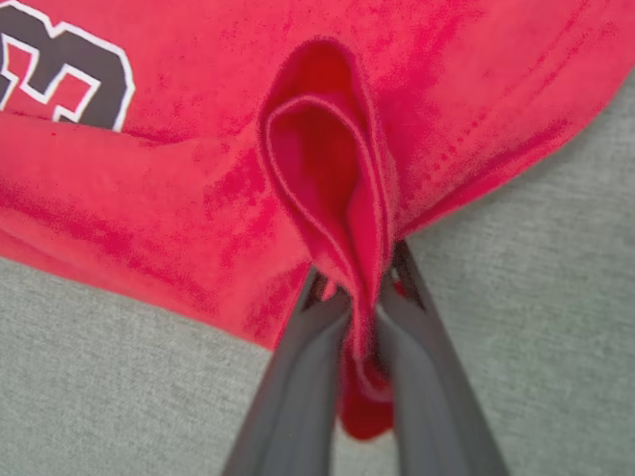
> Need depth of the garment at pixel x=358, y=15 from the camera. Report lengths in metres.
0.13 metres.
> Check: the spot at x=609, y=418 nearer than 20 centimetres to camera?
Yes.
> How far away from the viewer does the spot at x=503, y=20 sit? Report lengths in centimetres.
11 centimetres.
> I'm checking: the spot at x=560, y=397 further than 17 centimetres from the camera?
No.
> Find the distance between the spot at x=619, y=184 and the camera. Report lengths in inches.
4 inches.
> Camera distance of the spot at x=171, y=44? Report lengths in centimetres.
15 centimetres.
